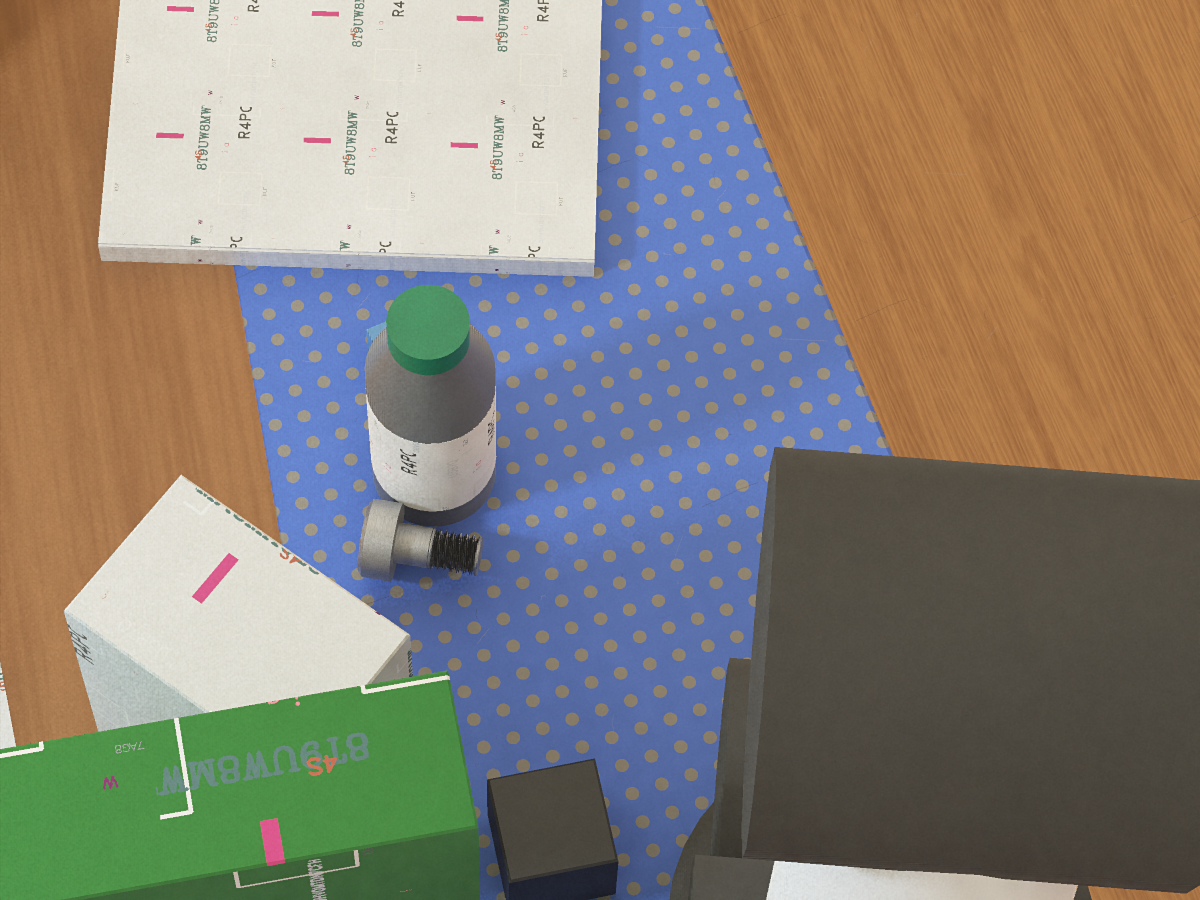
Please tell me the depth of point 1005,609 as seen from the camera. 3.1 ft.
Say which is nearer to the lens: the bottle at pixel 431,408 or point 794,728. Point 794,728.
How far apart, point to point, are the bottle at pixel 431,408 and the bolt at pixel 410,544? 0.3 ft.
Is the cube at pixel 552,833 more distant from the camera than 10 ft? Reply YES or NO. NO.
